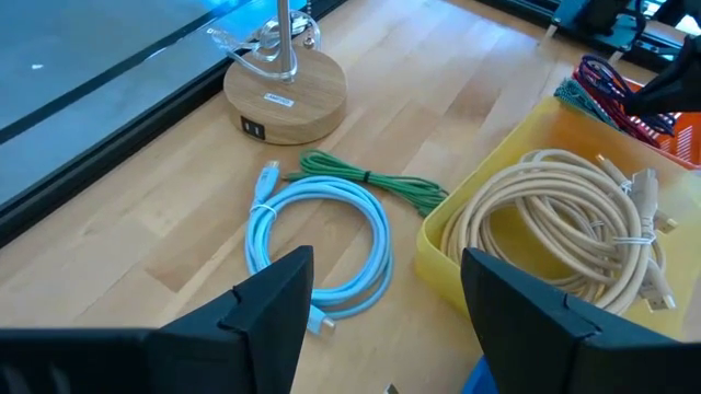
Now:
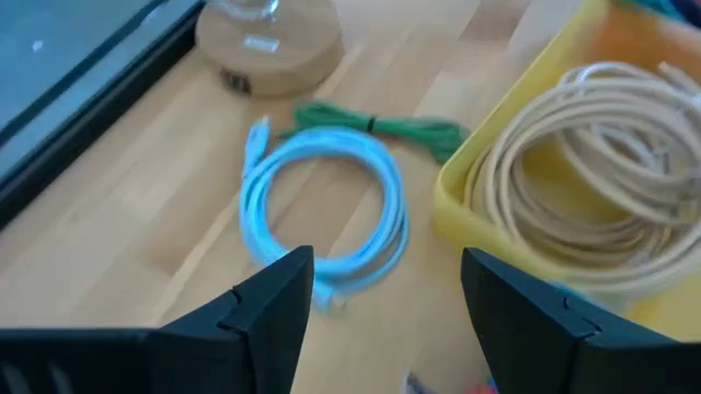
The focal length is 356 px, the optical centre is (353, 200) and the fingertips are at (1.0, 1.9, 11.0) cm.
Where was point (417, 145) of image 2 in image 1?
[404, 198]
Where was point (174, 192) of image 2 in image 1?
[187, 217]
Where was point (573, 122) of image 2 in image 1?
[530, 192]
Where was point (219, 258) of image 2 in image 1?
[222, 280]
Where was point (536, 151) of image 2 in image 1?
[501, 214]
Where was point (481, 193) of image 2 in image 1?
[455, 244]
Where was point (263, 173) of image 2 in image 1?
[269, 209]
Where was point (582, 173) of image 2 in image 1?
[536, 234]
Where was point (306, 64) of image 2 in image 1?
[315, 121]
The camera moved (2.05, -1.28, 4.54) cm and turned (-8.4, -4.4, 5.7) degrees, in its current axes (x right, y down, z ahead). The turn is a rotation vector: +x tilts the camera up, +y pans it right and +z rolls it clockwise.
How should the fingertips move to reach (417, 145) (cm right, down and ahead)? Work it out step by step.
In image 1: (404, 198)
Lens distortion: small, but the point shifts too little to triangulate reliably
Depth by eye ≈ 31.9 cm
Right of the camera = (x − centre x) × depth / focal length = (417 − 353) × 31.9 / 356 = 5.7 cm
Down from the camera = (y − centre y) × depth / focal length = (145 − 200) × 31.9 / 356 = -4.9 cm
Offset = (right, down, depth) − fingertips = (5.7, -4.9, 31.9) − (1.0, 1.9, 11.0) = (4.7, -6.8, 20.9) cm
Would the fingertips close on that exact spot? no
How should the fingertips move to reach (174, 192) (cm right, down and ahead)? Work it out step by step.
In image 1: (187, 217)
Lens distortion: small
Corrected for the turn = (187, 217) rotated by (8.4, 4.4, -5.7) degrees = (219, 180)
Disparity in x = 219 − 174 = 45 px
Pixels from centre = 219 − 353 = -134 px
Depth = (focal length × move right − pixels from centre × move ahead) / disparity = (356 × 2.05 − (-134) × 4.54) / 45 = (729.8 − (-608.36)) / 45 = 1338.16 / 45 = 29.7 cm
Right of the camera = (x − centre x) × depth / focal length = (174 − 353) × 29.7 / 356 = -14.9 cm
Down from the camera = (y − centre y) × depth / focal length = (192 − 200) × 29.7 / 356 = -0.7 cm
Offset = (right, down, depth) − fingertips = (-14.9, -0.7, 29.7) − (1.0, 1.9, 11.0) = (-15.9, -2.6, 18.7) cm
Would the fingertips close on that exact spot? no
